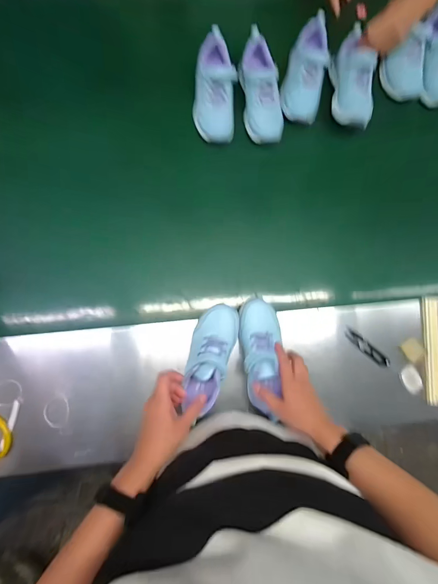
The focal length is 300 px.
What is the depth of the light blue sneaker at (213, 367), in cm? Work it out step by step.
Edge pixels: (219, 304), (183, 412)
Actual span across the view ~ 20.3 cm
Apparent span = sqrt((219 - 183)**2 + (412 - 304)**2) = 114 px
Depth = focal length * actual span / apparent span = 300 * 20.3 / 114 = 53.4 cm
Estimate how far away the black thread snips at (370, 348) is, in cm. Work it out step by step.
Edge pixels: (345, 330), (388, 367)
Actual span across the view ~ 11.5 cm
Apparent span = sqrt((388 - 345)**2 + (367 - 330)**2) = 57 px
Depth = focal length * actual span / apparent span = 300 * 11.5 / 57 = 60.5 cm
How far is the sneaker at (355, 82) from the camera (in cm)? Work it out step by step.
Edge pixels: (356, 22), (347, 126)
Actual span across the view ~ 22.4 cm
Apparent span = sqrt((356 - 347)**2 + (126 - 22)**2) = 104 px
Depth = focal length * actual span / apparent span = 300 * 22.4 / 104 = 64.6 cm
